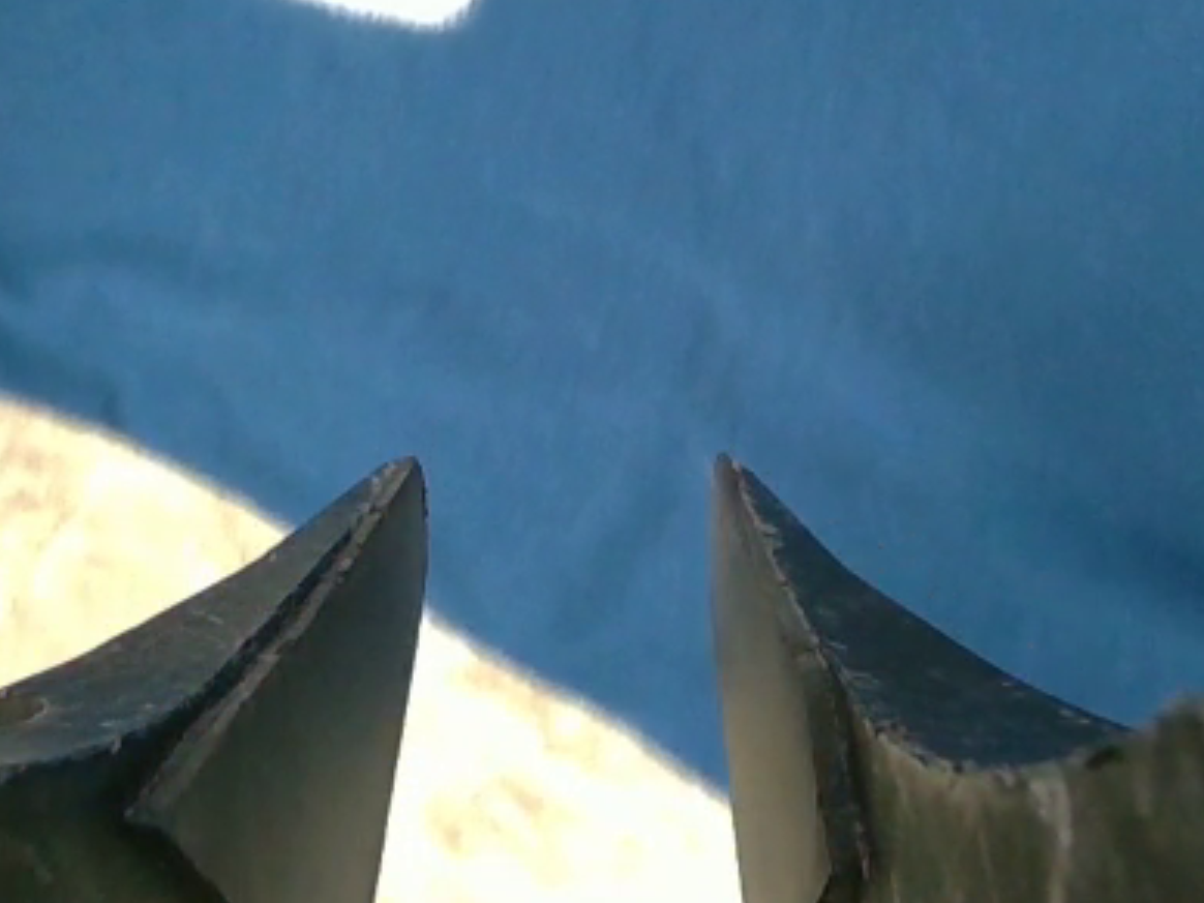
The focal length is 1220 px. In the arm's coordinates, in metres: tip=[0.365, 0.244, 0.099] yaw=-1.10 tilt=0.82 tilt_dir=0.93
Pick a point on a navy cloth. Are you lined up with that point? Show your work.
Navy cloth: at (997, 134)
Going straight down, the gripper lands at: (777, 378)
Gap right in the picture: about 0.037 m
Gap up in the picture: about 0.044 m
Picture right, in the arm's axes = (cos(yaw), sin(yaw)) = (cos(-1.10), sin(-1.10)) = (0.454, -0.891)
Picture up, in the arm's axes = (-sin(yaw), cos(yaw)) = (0.891, 0.454)
Move = gap right * picture right + gap up * picture up = 0.037 * (0.454, -0.891) + 0.044 * (0.891, 0.454) = (0.056, -0.013) m
Goal = tip + move = (0.365, 0.244) + (0.056, -0.013) = (0.421, 0.231) m
Distance to move = sqrt(0.056^2 + (-0.013)^2) = 0.057 m
Lined up (within 0.02 m)? 0.057 >= 0.02, so no
